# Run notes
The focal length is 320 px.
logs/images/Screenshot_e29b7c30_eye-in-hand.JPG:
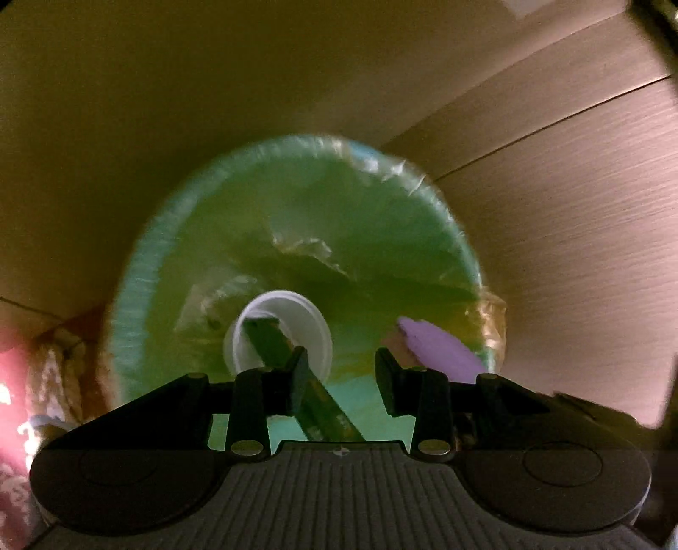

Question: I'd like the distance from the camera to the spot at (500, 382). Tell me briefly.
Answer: Close to 0.086 meters.

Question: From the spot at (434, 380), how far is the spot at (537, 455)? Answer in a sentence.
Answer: It's about 0.045 meters.

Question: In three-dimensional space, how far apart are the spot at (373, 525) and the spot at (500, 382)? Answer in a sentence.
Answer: They're about 0.065 meters apart.

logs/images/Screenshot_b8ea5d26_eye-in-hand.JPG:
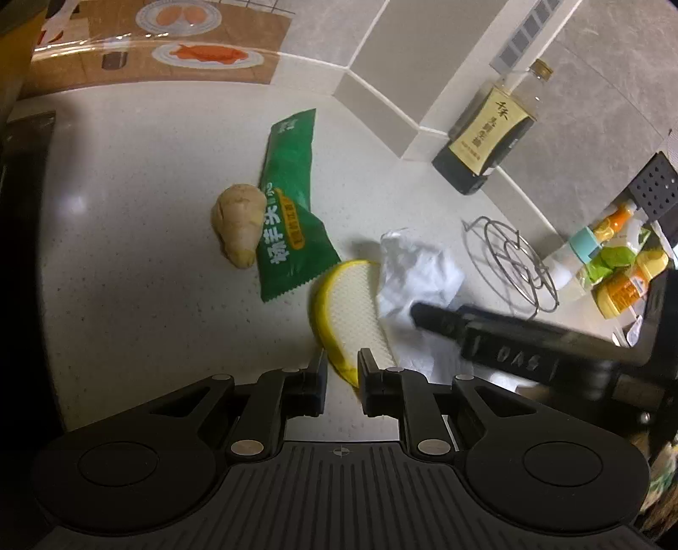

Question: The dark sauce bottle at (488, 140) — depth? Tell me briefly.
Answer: Roughly 0.421 meters from the viewpoint.

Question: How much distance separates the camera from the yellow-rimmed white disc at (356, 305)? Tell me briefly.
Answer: Depth: 0.220 meters.

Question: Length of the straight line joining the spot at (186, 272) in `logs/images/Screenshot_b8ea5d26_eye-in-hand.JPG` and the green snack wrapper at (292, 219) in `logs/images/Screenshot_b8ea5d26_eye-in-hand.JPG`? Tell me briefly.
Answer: Roughly 0.086 meters.

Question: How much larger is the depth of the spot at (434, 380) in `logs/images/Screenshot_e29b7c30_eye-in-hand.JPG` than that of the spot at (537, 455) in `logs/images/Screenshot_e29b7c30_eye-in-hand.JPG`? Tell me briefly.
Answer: Looks like 0.043 meters.

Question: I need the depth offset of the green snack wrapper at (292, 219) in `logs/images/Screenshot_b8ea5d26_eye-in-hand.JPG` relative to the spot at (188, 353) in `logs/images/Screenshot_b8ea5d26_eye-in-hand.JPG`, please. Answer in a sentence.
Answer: The green snack wrapper at (292, 219) in `logs/images/Screenshot_b8ea5d26_eye-in-hand.JPG` sits 0.068 meters further back.

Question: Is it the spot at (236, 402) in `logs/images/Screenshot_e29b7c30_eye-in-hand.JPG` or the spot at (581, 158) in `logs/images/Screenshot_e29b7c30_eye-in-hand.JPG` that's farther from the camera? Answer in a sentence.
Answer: The spot at (581, 158) in `logs/images/Screenshot_e29b7c30_eye-in-hand.JPG` is the farther one.

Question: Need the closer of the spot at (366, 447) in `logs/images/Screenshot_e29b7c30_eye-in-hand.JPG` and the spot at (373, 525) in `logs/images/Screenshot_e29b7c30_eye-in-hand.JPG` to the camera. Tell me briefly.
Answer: Closer: the spot at (373, 525) in `logs/images/Screenshot_e29b7c30_eye-in-hand.JPG`

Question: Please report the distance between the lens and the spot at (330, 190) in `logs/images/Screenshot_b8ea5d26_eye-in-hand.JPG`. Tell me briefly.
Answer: Looks like 0.318 meters.

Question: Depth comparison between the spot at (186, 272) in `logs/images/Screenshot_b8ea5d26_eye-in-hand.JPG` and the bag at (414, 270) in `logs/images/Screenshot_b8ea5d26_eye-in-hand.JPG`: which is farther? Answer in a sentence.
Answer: It's the bag at (414, 270) in `logs/images/Screenshot_b8ea5d26_eye-in-hand.JPG`.

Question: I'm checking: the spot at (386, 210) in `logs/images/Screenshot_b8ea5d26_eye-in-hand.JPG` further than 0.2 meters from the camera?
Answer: Yep.

